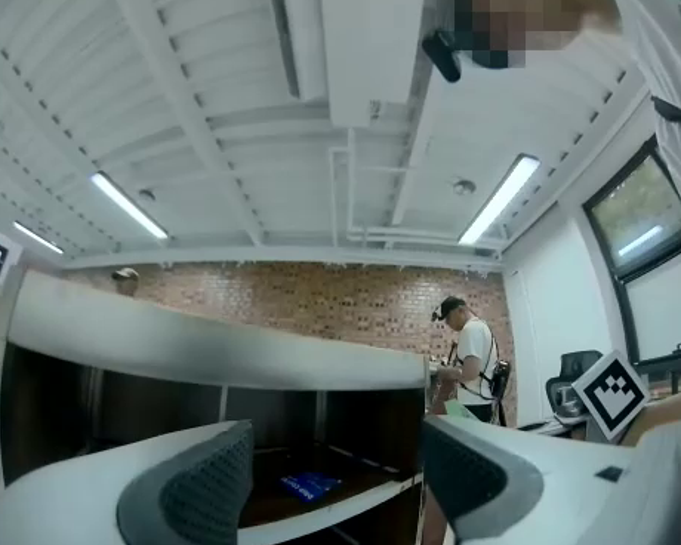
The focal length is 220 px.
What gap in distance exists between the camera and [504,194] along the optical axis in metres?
1.703

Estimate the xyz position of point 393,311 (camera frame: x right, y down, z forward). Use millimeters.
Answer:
(662, 485, 2725)

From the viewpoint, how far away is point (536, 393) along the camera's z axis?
6.111ft

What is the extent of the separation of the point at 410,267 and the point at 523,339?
179.3 cm

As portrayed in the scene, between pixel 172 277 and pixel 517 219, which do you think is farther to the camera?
pixel 172 277

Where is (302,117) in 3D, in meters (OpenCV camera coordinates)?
(-0.312, -1.309, 1.727)

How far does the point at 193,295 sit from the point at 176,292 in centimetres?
32.7

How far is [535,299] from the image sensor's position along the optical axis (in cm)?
220.2

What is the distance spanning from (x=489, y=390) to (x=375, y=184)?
217.2 centimetres

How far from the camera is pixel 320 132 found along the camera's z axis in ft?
6.118

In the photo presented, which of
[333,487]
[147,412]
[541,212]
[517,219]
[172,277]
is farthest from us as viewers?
[172,277]

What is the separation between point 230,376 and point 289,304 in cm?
263.7

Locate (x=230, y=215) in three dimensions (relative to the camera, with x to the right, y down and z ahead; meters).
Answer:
(-1.477, -0.800, 2.865)

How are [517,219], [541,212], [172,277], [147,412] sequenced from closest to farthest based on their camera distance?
1. [147,412]
2. [541,212]
3. [517,219]
4. [172,277]

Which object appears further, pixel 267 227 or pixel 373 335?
pixel 267 227

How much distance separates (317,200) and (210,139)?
130.9cm

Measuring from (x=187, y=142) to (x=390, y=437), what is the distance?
8.899 feet

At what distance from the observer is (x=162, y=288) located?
2.976 metres

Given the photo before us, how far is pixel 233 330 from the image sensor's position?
25.7 centimetres

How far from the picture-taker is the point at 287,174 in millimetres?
2312

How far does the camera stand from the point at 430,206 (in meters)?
2.563

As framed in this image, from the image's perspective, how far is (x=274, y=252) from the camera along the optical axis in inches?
122.59
